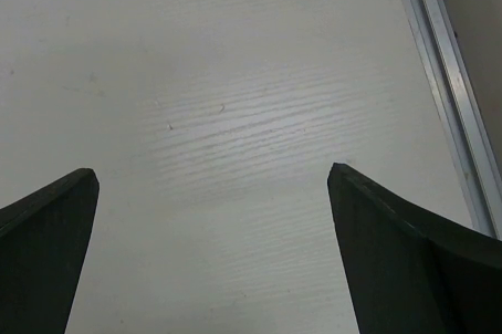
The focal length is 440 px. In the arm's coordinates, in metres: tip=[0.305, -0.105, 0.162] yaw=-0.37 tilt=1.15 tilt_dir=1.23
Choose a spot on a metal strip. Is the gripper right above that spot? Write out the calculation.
Metal strip: at (472, 154)
Spot straight below the gripper: (235, 206)
Error right in the image: about 0.165 m
Error up in the image: about 0.035 m
Image right, in the arm's axes = (cos(yaw), sin(yaw)) = (cos(-0.37), sin(-0.37)) = (0.932, -0.362)
Image up, in the arm's axes = (-sin(yaw), cos(yaw)) = (0.362, 0.932)
Move = error right * image right + error up * image up = 0.165 * (0.932, -0.362) + 0.035 * (0.362, 0.932) = (0.166, -0.027) m
Goal = tip + move = (0.305, -0.105) + (0.166, -0.027) = (0.471, -0.132) m
Length of the move = sqrt(0.166^2 + (-0.027)^2) = 0.168 m
Lined up (within 0.02 m)? 0.168 >= 0.02, so no
